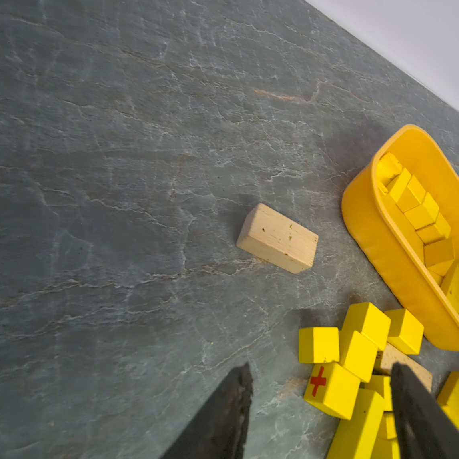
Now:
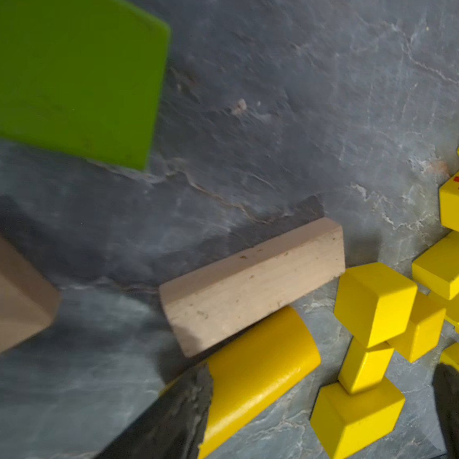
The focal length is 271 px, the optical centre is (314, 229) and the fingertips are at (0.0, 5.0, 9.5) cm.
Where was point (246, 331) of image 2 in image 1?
out of view
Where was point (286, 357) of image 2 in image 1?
out of view
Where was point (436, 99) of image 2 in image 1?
[251, 360]
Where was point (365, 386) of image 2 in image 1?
out of view
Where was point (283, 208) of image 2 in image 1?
out of view
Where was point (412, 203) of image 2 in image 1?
[285, 431]
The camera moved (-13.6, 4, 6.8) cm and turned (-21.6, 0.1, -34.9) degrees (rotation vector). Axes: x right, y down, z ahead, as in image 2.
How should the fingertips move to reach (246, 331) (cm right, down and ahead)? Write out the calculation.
In image 1: out of view, so can't triangulate
Estimated depth: about 11.7 cm
Right of the camera: about -3.0 cm
Down from the camera: about 4.1 cm
Offset = (right, down, depth) - fingertips = (-3.0, 4.1, 11.7) - (0.0, 5.0, 9.5) = (-3.0, -0.9, 2.2) cm
Would the fingertips close on that exact spot? no
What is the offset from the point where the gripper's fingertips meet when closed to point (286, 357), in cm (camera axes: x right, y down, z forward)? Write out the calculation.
In image 1: out of view, so can't triangulate
Estimated depth: about 10.7 cm
Right of the camera: about -1.1 cm
Down from the camera: about 4.8 cm
Offset = (right, down, depth) - fingertips = (-1.1, 4.8, 10.7) - (0.0, 5.0, 9.5) = (-1.1, -0.2, 1.2) cm
Would the fingertips close on that exact spot? maybe
